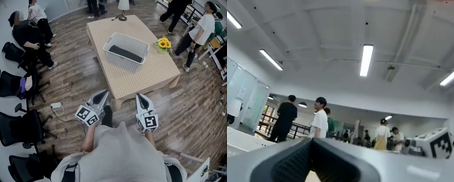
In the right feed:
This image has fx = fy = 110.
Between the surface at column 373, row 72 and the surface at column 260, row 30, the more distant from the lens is the surface at column 373, row 72.
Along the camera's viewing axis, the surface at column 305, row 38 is 3.08 meters out.
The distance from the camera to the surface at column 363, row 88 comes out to 4.13 meters.
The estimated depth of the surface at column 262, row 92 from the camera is 3.85 meters.
